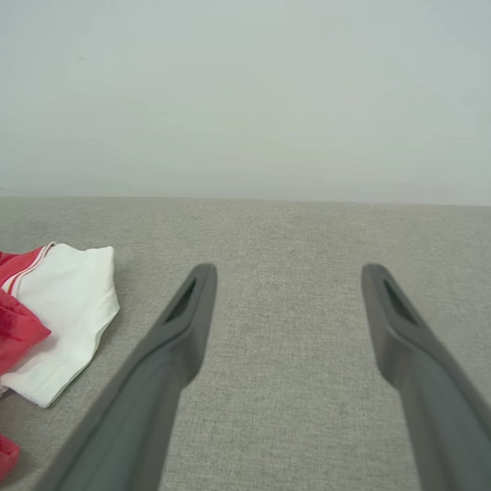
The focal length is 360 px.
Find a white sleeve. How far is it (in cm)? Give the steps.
Pixel: (66, 288)
Opposite edges: (16, 391), (95, 249)
Apparent size = sqrt((95 - 16)^2 + (391 - 249)^2) = 162 px
True size ≈ 13.0 cm
Distance = focal length * true size / apparent size = 360 * 13.0 / 162 = 28.9 cm
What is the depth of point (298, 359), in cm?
25.8
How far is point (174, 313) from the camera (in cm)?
8.8
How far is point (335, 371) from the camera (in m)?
0.25
